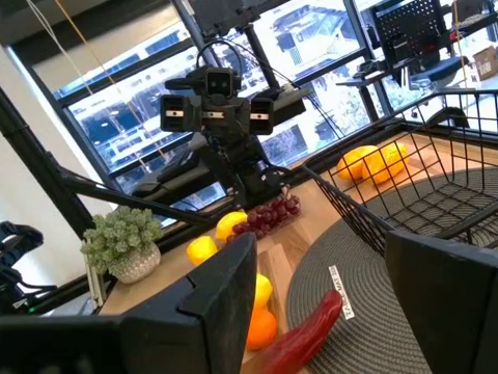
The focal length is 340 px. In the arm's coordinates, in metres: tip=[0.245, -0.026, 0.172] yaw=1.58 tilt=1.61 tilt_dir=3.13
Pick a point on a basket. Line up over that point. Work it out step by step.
Basket: at (493, 178)
Spot straight below the gripper: below the picture
Error right in the picture ≈ 0.209 m
Error up in the picture ≈ 0.334 m
Picture right, in the arm's axes = (cos(yaw), sin(yaw)) = (cos(1.58), sin(1.58)) = (-0.009, 1.000)
Picture up, in the arm's axes = (-sin(yaw), cos(yaw)) = (-1.000, -0.009)
Move = error right × picture right + error up × picture up = 0.209 × (-0.009, 1.000) + 0.334 × (-1.000, -0.009) = (-0.336, 0.206) m
Goal = tip + move = (0.245, -0.026) + (-0.336, 0.206) = (-0.091, 0.180) m
Length of the move = √((-0.336)² + 0.206²) = 0.394 m
Lined up to begin with (within 0.02 m)? 0.394 ≥ 0.02, so no
